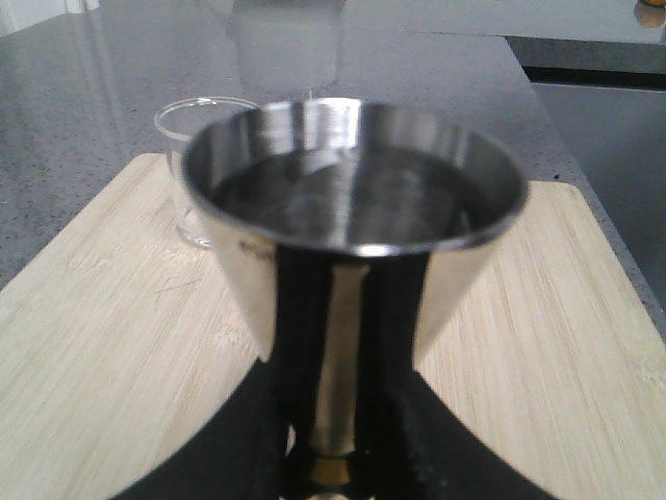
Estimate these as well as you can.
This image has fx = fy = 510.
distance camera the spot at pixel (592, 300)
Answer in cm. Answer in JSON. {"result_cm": 22.7}
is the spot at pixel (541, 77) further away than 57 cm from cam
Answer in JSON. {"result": true}
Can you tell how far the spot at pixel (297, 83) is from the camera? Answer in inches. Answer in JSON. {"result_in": 20.5}
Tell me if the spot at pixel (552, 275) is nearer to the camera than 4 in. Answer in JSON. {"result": false}
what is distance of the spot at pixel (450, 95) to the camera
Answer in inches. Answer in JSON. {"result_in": 19.9}
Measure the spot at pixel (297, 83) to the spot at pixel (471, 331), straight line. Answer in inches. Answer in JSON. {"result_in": 14.9}
